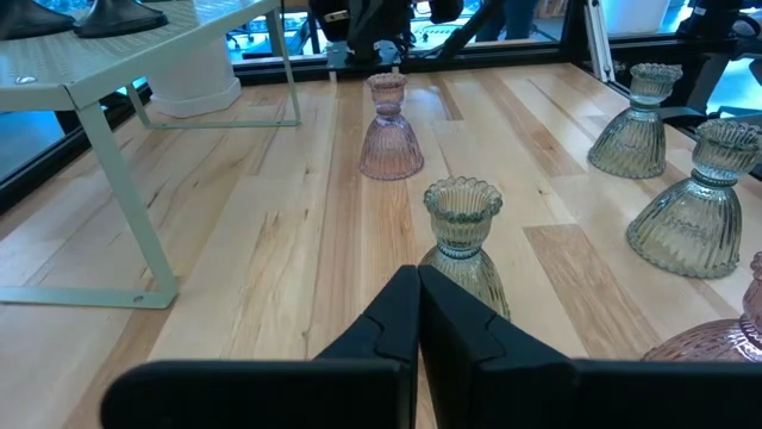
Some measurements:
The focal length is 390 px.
(1) how far left right up down to get on the black holder at (110, 24)
Give it in cm. Count right and down as positive.
Solution: (-22.4, -9.6)
(2) If I'm looking through this camera, how far away is the black holder at (110, 24) in cm?
Solution: 29.6
